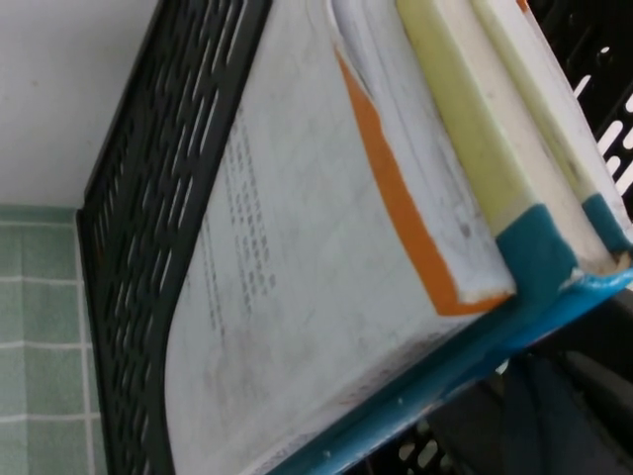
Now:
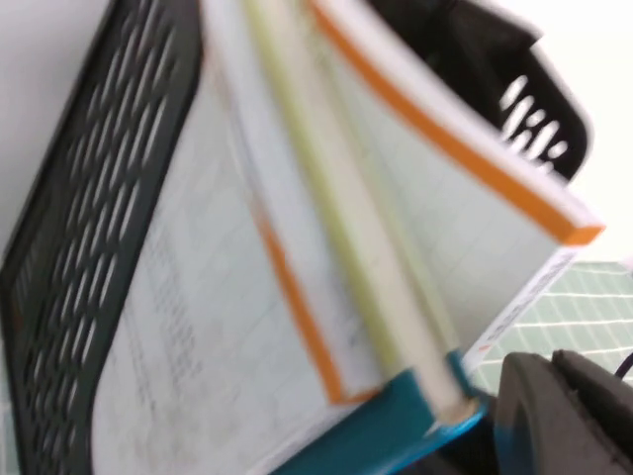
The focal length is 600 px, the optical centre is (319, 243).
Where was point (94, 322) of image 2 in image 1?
[172, 247]
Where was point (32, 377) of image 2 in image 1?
[112, 313]
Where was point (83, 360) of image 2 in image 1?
[160, 288]
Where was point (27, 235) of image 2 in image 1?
[109, 167]
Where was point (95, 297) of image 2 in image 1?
[174, 218]
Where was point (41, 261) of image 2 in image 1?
[122, 192]
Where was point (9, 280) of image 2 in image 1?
[92, 216]
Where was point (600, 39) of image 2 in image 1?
out of view
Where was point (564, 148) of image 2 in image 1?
out of view
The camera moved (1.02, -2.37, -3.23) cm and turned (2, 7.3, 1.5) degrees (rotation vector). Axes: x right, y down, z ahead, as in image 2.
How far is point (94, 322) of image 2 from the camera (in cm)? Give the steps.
In image 1: (172, 247)
Lens distortion: small
Corrected for the turn = (172, 247) rotated by (-2, -7.3, -1.5) degrees = (88, 274)
Shift in y = 274 - 322 = -48 px
Pixels from centre = 274 - 243 = 31 px
Depth = (focal length * move down - pixels from centre * move ahead) / shift = (600 * (-2.37) - 31 * (-3.23)) / (-48) = (-1422 - (-100.13)) / (-48) = -1321.87 / (-48) = 27.5 cm
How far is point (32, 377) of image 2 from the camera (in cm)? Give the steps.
In image 1: (112, 313)
Lens distortion: small
Corrected for the turn = (112, 313) rotated by (-2, -7.3, -1.5) degrees = (23, 346)
Shift in y = 346 - 377 = -31 px
Pixels from centre = 346 - 243 = 103 px
Depth = (focal length * move down - pixels from centre * move ahead) / shift = (600 * (-2.37) - 103 * (-3.23)) / (-31) = (-1422 - (-332.69)) / (-31) = -1089.31 / (-31) = 35.1 cm
